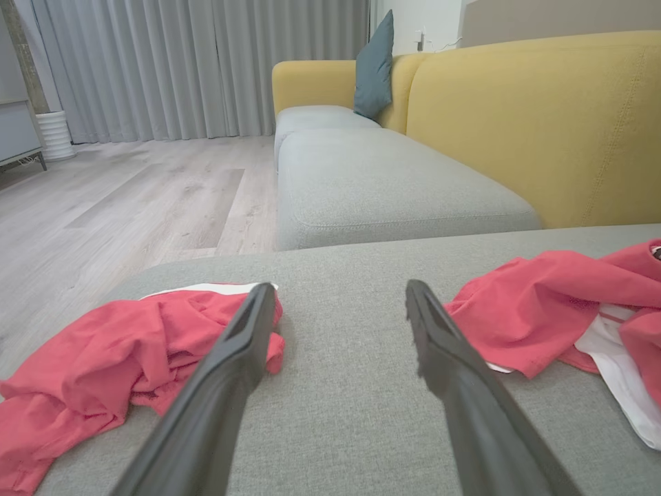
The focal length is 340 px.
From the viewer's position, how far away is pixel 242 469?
205 millimetres

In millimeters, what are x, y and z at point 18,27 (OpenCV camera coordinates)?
(-2340, -1664, 2488)

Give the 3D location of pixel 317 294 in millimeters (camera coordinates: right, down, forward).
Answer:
(-14, 52, 370)

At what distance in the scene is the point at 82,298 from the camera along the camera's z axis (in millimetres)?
1032

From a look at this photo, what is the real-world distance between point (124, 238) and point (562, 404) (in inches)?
61.80

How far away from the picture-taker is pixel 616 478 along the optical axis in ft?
0.629

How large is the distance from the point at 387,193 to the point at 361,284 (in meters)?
0.398

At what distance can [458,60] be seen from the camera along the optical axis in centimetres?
116.8

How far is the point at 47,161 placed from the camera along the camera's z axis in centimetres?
274.0

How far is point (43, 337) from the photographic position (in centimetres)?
87.7

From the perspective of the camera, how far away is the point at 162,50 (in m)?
3.252

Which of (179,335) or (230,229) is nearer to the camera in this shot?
(179,335)

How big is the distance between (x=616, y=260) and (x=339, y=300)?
24.7 centimetres

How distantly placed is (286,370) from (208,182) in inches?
80.43

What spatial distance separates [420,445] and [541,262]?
18.8 centimetres

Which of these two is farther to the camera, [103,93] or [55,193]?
[103,93]

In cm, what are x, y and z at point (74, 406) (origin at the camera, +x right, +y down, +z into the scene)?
(-18.4, 11.4, 23.5)

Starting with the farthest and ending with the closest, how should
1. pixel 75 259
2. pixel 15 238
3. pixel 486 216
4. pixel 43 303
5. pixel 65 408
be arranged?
pixel 15 238 → pixel 75 259 → pixel 43 303 → pixel 486 216 → pixel 65 408

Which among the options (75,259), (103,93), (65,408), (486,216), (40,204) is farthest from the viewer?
(103,93)

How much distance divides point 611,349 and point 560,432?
0.100 metres

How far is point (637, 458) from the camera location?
200mm

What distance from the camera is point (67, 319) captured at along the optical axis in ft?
3.093

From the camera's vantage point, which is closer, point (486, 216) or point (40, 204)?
point (486, 216)
